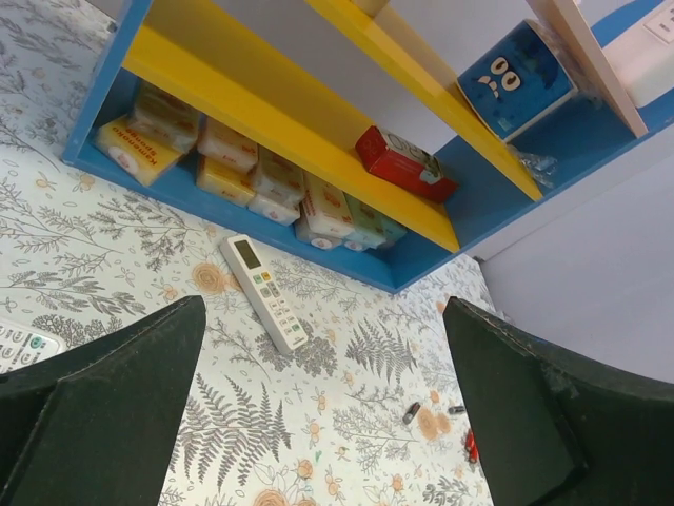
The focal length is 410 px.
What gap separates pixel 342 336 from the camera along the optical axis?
555 millimetres

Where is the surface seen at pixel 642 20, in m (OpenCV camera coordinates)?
(0.335, -0.251, 0.436)

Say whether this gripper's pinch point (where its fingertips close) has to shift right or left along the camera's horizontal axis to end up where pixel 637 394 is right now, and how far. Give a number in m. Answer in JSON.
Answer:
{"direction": "right", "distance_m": 0.050}

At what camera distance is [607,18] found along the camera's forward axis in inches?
21.69

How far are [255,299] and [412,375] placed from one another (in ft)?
0.935

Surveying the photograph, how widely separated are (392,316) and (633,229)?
0.599 metres

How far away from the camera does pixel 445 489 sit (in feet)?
1.747

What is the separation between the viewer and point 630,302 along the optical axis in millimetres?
816

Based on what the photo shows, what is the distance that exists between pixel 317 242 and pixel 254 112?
0.714ft

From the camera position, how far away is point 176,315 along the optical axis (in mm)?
126

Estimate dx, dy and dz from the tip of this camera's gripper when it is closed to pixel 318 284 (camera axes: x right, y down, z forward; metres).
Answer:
(-0.013, 0.020, 0.428)

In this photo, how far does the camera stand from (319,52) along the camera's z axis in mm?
660

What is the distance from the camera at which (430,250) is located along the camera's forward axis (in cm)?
65.8

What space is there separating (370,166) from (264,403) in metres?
0.307

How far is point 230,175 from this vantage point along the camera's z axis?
0.502 metres

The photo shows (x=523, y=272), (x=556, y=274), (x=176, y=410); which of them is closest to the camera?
(x=176, y=410)

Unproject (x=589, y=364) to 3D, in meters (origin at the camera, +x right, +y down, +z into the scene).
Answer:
(0.056, 0.023, 0.087)

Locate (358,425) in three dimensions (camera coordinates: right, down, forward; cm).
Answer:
(3.5, 20.0, 48.9)

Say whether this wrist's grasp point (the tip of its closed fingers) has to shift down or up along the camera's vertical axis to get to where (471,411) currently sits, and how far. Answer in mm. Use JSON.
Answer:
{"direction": "down", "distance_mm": 30}

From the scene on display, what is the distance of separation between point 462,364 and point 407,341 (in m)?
0.534

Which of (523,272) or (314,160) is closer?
(314,160)

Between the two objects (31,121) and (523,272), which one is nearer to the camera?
(31,121)

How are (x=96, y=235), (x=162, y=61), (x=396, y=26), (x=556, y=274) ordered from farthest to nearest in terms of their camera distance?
(x=556, y=274) → (x=396, y=26) → (x=96, y=235) → (x=162, y=61)

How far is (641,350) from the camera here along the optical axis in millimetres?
771

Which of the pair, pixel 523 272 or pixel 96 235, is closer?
pixel 96 235

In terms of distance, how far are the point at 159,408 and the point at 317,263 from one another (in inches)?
19.10

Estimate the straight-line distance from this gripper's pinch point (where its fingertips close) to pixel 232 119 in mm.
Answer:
294
